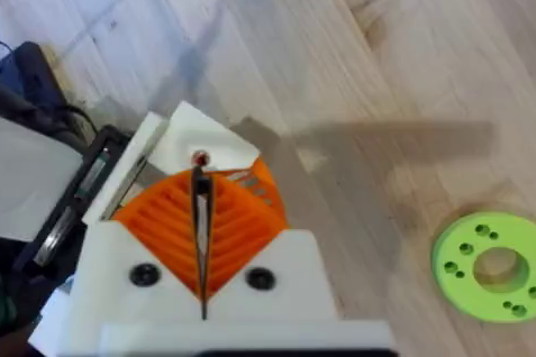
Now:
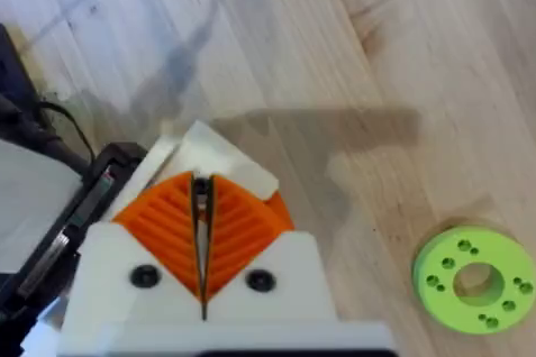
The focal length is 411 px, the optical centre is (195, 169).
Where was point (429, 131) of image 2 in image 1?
[440, 116]
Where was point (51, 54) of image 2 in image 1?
[78, 67]
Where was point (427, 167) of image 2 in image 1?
[440, 153]
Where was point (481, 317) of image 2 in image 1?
[506, 304]
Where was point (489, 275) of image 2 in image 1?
[515, 260]
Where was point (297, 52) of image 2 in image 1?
[301, 47]
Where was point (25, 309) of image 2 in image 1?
[41, 278]
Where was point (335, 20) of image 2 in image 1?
[337, 14]
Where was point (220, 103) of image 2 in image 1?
[231, 101]
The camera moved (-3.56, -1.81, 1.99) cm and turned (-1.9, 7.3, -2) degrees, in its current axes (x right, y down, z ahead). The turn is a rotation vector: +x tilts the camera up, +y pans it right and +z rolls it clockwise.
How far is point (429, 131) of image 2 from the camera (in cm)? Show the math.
Match in image 1: (440, 116)
Lens distortion: small
With the camera's turn undone = (440, 116) rotated by (1.9, -7.3, 2) degrees = (376, 113)
Shift in x = 376 - 429 = -53 px
Pixels from centre = 376 - 195 = 181 px
Depth = (focal length · move right - pixels from centre · move ahead) / shift = (411 · (-3.56) - 181 · 1.99) / (-53) = (-1463.16 - 360.19) / (-53) = -1823.35 / (-53) = 34.4 cm
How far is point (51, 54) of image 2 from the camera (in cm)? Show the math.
Match in image 1: (78, 67)
Lens distortion: small
With the camera's turn undone = (78, 67) rotated by (1.9, -7.3, 2) degrees = (22, 42)
Shift in x = 22 - 51 = -29 px
Pixels from centre = 22 - 195 = -173 px
Depth = (focal length · move right - pixels from centre · move ahead) / shift = (411 · (-3.56) - (-173) · 1.99) / (-29) = (-1463.16 - (-344.27)) / (-29) = -1118.89 / (-29) = 38.6 cm
